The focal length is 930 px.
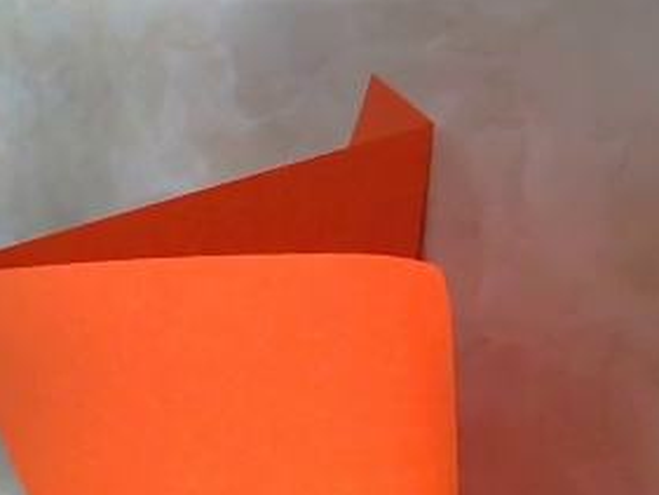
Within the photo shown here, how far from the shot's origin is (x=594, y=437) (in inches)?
5.08

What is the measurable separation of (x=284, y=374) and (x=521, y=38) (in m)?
0.06

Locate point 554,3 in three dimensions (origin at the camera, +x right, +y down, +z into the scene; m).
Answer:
(0.031, -0.034, 0.127)

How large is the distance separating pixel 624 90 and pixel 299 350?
5.4 cm

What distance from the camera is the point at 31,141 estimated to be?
28.3cm

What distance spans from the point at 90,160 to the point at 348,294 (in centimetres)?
16.3

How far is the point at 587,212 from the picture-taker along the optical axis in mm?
126

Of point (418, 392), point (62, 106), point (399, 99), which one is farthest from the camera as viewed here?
point (62, 106)

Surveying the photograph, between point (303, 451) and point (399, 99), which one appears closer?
point (303, 451)

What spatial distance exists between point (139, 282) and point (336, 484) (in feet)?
0.12

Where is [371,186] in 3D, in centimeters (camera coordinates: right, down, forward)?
(0.7, -0.9, 14.0)

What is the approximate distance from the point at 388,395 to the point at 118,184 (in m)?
0.15

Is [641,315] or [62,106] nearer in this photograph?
[641,315]

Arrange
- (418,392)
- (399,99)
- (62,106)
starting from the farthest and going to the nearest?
(62,106)
(399,99)
(418,392)

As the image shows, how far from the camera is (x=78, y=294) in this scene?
0.415 ft

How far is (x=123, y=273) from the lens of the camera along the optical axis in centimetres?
12.2

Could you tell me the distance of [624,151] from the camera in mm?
120

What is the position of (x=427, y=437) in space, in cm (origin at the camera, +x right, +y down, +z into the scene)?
(1.2, 2.2, 10.7)

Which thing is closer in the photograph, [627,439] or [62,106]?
[627,439]

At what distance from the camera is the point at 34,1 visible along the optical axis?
269 mm

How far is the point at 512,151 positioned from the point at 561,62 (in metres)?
0.01

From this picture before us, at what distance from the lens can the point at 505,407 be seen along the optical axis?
14.3 centimetres

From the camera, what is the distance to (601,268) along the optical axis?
0.12m
